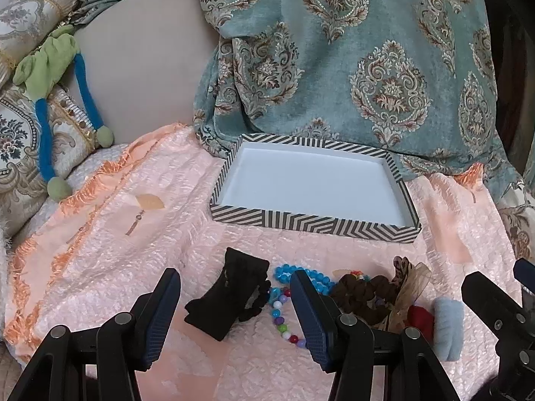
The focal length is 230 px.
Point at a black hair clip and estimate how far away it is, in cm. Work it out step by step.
Position in the image: (228, 297)
Endpoints: (214, 282), (258, 314)
Size in the image = √((258 - 214)² + (314 - 282)²) = 54 px
Physical size ≈ 5.8 cm
Depth = focal length × physical size / size in the image = 230 × 5.8 / 54 = 24.7 cm
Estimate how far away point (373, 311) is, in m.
0.210
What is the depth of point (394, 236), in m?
0.287
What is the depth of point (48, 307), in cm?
23.3
